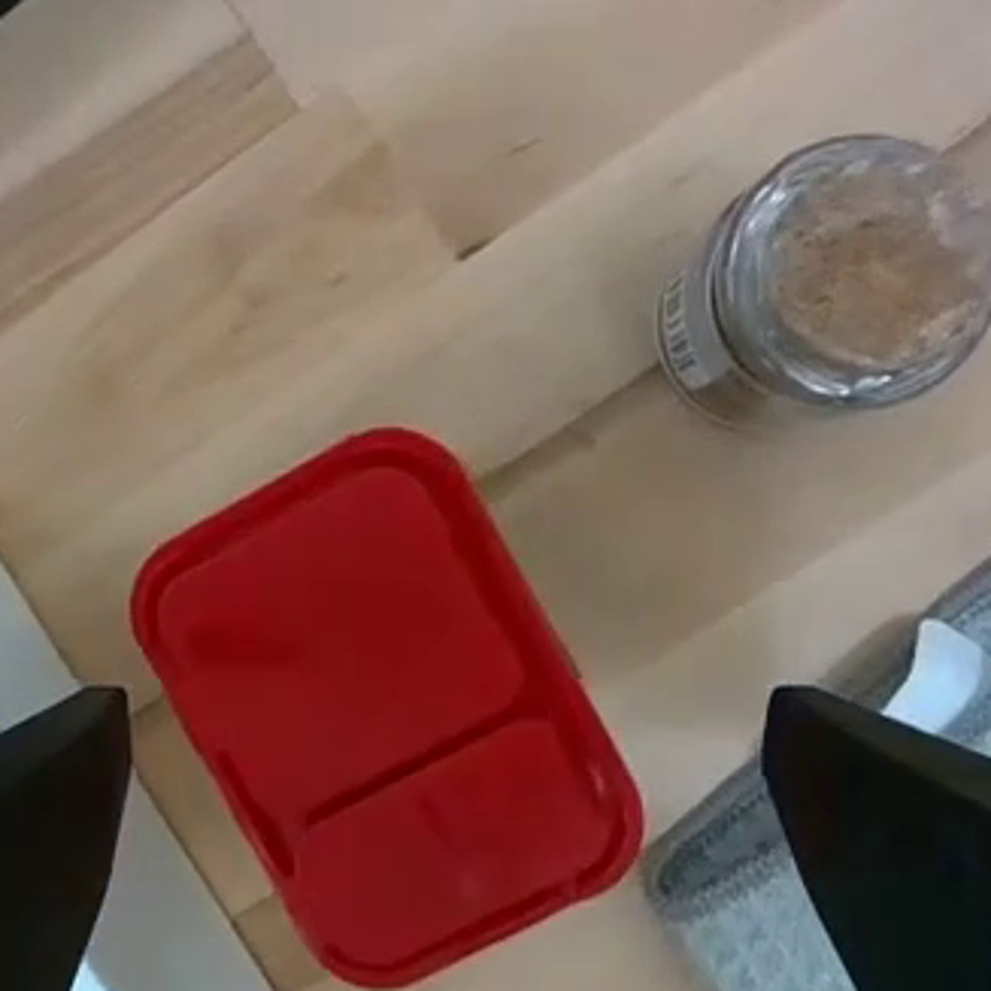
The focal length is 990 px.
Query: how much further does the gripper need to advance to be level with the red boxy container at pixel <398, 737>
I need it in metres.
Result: approx. 0.011 m
